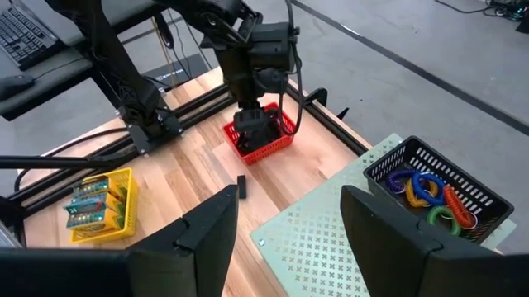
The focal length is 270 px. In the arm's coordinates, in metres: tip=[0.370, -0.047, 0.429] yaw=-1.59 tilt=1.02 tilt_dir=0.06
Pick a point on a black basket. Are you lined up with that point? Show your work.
Black basket: at (412, 155)
Where the gripper would land if lowered straight down: below the image
Gap right in the image ≈ 0.196 m
Gap up in the image ≈ 0.207 m
Image right, in the arm's axes = (cos(yaw), sin(yaw)) = (cos(-1.59), sin(-1.59)) = (-0.019, -1.000)
Image up, in the arm's axes = (-sin(yaw), cos(yaw)) = (1.000, -0.019)
Move = gap right * image right + gap up * image up = 0.196 * (-0.019, -1.000) + 0.207 * (1.000, -0.019) = (0.203, -0.200) m
Target = tip + move = (0.370, -0.047) + (0.203, -0.200) = (0.573, -0.247) m
Length of the move = sqrt(0.203^2 + (-0.200)^2) = 0.285 m
Lined up (within 0.02 m)? 0.285 >= 0.02, so no
